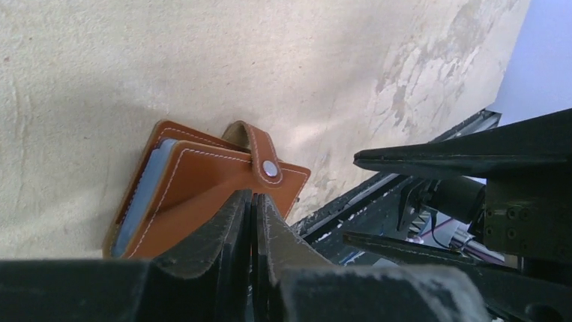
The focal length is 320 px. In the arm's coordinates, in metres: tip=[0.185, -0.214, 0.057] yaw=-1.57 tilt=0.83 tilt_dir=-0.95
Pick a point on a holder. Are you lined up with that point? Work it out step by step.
Holder: pixel (198, 186)
Going straight down, the gripper lands at: (226, 180)
Gap right in the image: about -0.015 m
Gap up in the image: about 0.001 m
Image right, in the arm's axes = (cos(yaw), sin(yaw)) = (cos(-1.57), sin(-1.57)) = (0.001, -1.000)
Image up, in the arm's axes = (-sin(yaw), cos(yaw)) = (1.000, 0.001)
Move = gap right * image right + gap up * image up = -0.015 * (0.001, -1.000) + 0.001 * (1.000, 0.001) = (0.001, 0.015) m
New position = tip + move = (0.185, -0.214) + (0.001, 0.015) = (0.186, -0.199) m
Distance to move = sqrt(0.001^2 + 0.015^2) = 0.015 m
Lined up (within 0.02 m)? 0.015 < 0.02, so yes
